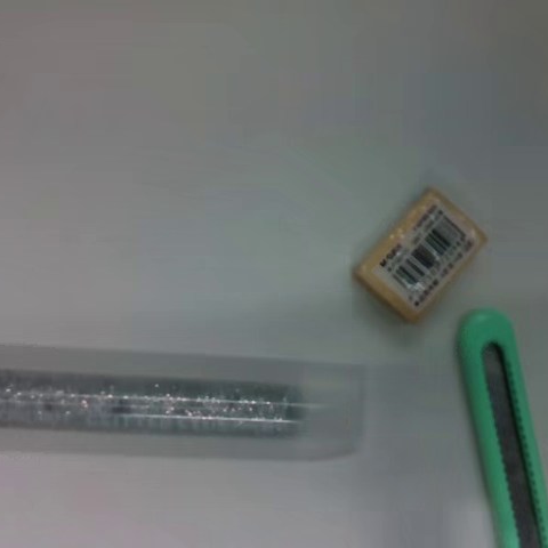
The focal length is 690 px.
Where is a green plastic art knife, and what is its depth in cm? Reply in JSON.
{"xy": [486, 343], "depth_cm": 19.1}
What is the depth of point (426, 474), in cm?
19.1
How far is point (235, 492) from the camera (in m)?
0.18
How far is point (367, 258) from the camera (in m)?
0.18
